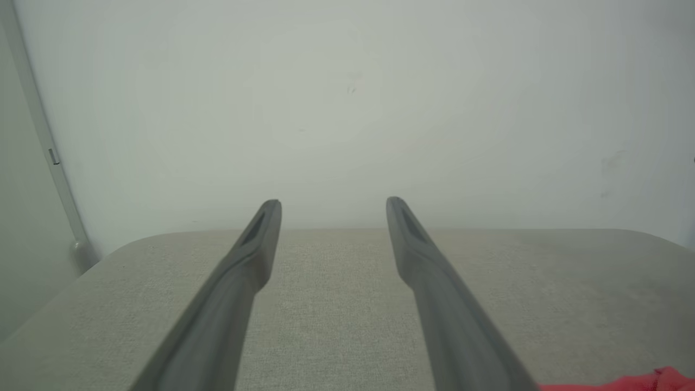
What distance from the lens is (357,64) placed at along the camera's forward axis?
56.3 centimetres

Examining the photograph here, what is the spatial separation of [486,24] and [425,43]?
13.5 cm

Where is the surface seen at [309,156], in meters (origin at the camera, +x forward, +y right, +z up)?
(0.623, -0.090, 0.068)

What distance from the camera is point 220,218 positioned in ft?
2.184

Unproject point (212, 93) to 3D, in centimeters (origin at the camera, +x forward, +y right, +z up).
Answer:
(56.1, -28.8, 19.7)

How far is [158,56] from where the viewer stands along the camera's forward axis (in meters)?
0.529

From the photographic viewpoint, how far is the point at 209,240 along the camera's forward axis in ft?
1.522

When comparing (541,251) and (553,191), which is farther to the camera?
(553,191)

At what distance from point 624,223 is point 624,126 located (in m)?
0.314

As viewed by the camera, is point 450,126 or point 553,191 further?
point 553,191

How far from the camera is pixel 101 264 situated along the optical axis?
0.403 metres

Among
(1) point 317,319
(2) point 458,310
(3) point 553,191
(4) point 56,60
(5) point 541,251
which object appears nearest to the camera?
(2) point 458,310

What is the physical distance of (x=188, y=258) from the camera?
401 millimetres

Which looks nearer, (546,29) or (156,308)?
(156,308)

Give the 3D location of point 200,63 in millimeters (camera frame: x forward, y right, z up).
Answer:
(540, -304, 252)

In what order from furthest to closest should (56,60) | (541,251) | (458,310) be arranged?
(56,60) > (541,251) > (458,310)

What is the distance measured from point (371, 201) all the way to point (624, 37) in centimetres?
71.0

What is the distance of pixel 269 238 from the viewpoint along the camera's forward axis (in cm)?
8.8

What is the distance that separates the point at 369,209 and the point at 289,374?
1.542 feet

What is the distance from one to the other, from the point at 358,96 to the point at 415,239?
547mm

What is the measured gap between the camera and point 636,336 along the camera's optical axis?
27.7cm

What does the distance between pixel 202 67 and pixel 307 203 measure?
37.0 centimetres

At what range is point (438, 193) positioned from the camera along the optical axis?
681mm
